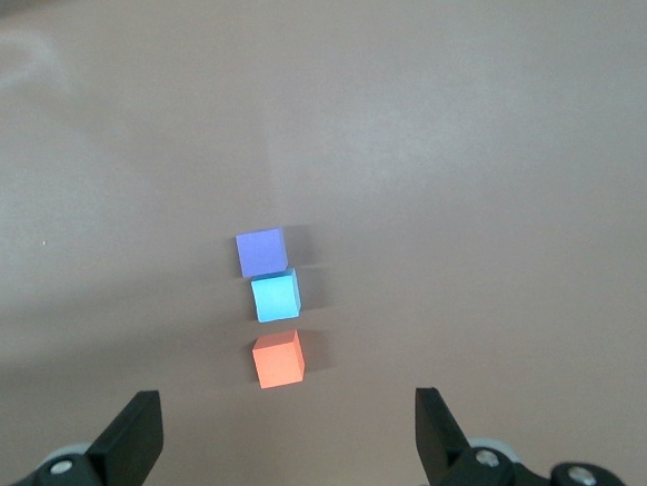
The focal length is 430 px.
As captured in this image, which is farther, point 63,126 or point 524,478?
point 63,126

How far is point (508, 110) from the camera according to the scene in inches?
24.92

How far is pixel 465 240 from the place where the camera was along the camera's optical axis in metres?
0.66

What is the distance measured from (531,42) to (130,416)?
2.292ft

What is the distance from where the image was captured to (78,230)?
663mm

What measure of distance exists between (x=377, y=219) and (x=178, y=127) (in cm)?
33.1

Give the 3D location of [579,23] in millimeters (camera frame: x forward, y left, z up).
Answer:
(616, -369, 315)

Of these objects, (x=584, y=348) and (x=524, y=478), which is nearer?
(x=524, y=478)

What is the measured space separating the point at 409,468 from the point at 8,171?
0.80 metres

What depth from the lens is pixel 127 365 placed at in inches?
27.26

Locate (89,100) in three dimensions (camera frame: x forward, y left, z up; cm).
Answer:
(63.6, 35.3, 21.4)

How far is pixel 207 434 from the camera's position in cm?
70.7

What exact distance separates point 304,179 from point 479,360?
0.40 meters

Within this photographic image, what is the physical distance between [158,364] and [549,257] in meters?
0.64

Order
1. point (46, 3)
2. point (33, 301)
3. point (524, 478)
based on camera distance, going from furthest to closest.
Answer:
point (33, 301)
point (46, 3)
point (524, 478)

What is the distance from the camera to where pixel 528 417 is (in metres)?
0.70

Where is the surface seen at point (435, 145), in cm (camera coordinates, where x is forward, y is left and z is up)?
(64.1, -16.6, 14.6)

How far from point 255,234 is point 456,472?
1.709ft

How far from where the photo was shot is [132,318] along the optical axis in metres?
0.68

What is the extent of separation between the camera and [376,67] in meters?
0.63

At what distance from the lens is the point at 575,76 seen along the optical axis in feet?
2.05

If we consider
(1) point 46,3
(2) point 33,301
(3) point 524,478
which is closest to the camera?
(3) point 524,478
